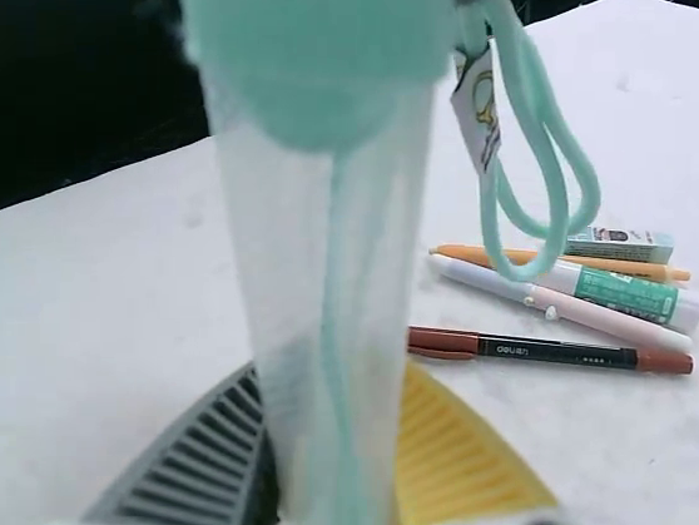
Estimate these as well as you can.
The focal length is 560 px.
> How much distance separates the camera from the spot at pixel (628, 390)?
about 255 millimeters
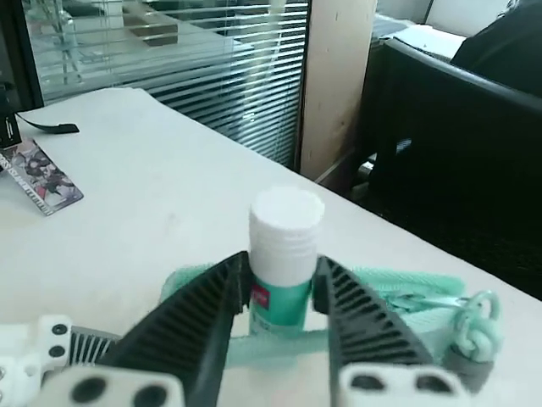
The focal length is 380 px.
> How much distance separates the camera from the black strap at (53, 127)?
about 557 millimeters
